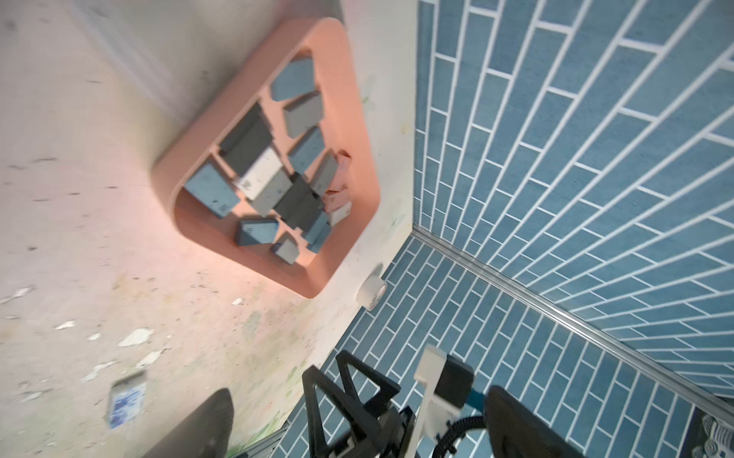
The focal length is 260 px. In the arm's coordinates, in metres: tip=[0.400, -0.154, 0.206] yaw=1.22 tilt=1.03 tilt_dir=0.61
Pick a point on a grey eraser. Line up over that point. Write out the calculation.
Grey eraser: pixel (304, 112)
Going straight down, the gripper lands at: (108, 174)
Gap right in the picture ≈ 0.149 m
Gap up in the picture ≈ -0.028 m (measured in the arm's xy plane; from this camera angle, the point appears above the landing spot)
Picture right, in the arm's axes = (cos(yaw), sin(yaw)) = (cos(1.22), sin(1.22)) = (0.344, 0.939)
Picture up, in the arm's axes = (-sin(yaw), cos(yaw)) = (-0.939, 0.344)
Move = gap right · picture right + gap up · picture up = 0.149 · (0.344, 0.939) + (-0.028) · (-0.939, 0.344) = (0.078, 0.130) m
New position = tip + move = (0.400, -0.154) + (0.078, 0.130) = (0.478, -0.024) m
Distance to move = √(0.078² + 0.130²) = 0.152 m
Lined up before moving (within 0.02 m)? 0.152 ≥ 0.02, so no
